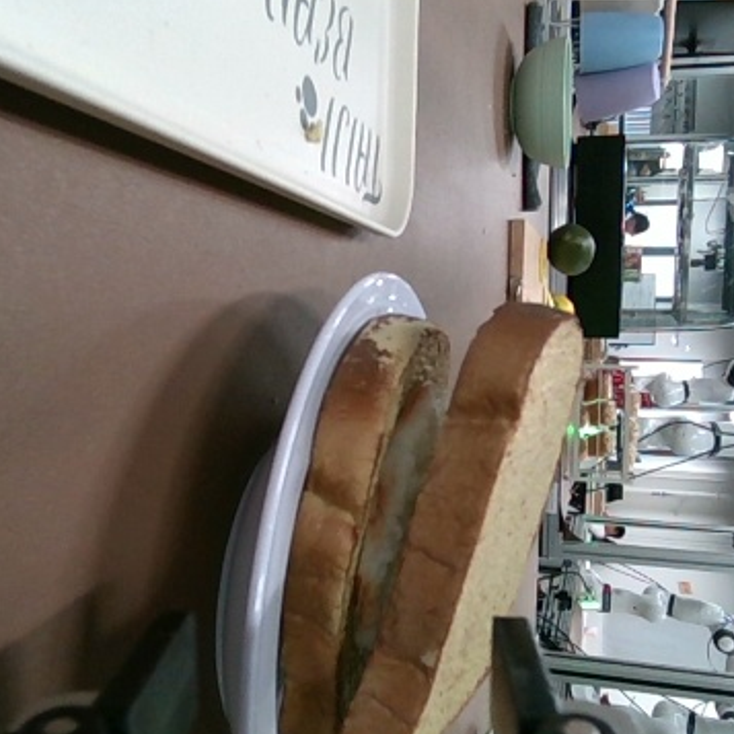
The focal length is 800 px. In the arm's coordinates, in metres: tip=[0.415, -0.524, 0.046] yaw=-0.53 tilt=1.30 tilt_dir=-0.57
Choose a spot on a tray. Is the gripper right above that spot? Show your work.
Tray: pixel (225, 17)
Spot straight below the gripper: (247, 666)
Error right in the image ≈ 0.061 m, ignoring height (the point only appears left of the landing spot because of the viewpoint)
Error up in the image ≈ 0.154 m
Image right, in the arm's axes = (cos(yaw), sin(yaw)) = (cos(-0.53), sin(-0.53)) = (0.863, -0.506)
Image up, in the arm's axes = (-sin(yaw), cos(yaw)) = (0.506, 0.863)
Move = error right × image right + error up × image up = 0.061 × (0.863, -0.506) + 0.154 × (0.506, 0.863) = (0.131, 0.102) m
New position = tip + move = (0.415, -0.524) + (0.131, 0.102) = (0.546, -0.422) m
Distance to move = √(0.131² + 0.102²) = 0.166 m
Lined up (within 0.02 m)? 0.166 ≥ 0.02, so no
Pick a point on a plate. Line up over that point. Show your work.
Plate: pixel (255, 605)
Spot straight below the gripper: (247, 666)
Error right in the image ≈ 0.005 m
Error up in the image ≈ 0.012 m
Image right, in the arm's axes = (cos(yaw), sin(yaw)) = (cos(-0.53), sin(-0.53)) = (0.863, -0.506)
Image up, in the arm's axes = (-sin(yaw), cos(yaw)) = (0.506, 0.863)
Move = error right × image right + error up × image up = 0.005 × (0.863, -0.506) + 0.012 × (0.506, 0.863) = (0.010, 0.008) m
New position = tip + move = (0.415, -0.524) + (0.010, 0.008) = (0.425, -0.516) m
Distance to move = √(0.010² + 0.008²) = 0.013 m
Lined up to begin with (within 0.02 m)? 0.013 < 0.02, so yes
